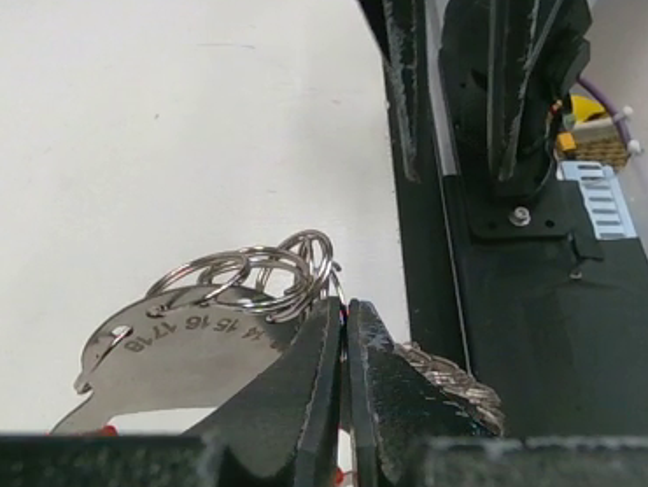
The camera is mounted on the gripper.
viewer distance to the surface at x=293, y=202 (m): 0.487
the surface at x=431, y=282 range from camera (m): 0.455
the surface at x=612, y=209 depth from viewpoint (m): 0.478
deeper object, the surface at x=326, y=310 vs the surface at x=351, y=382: surface at x=326, y=310
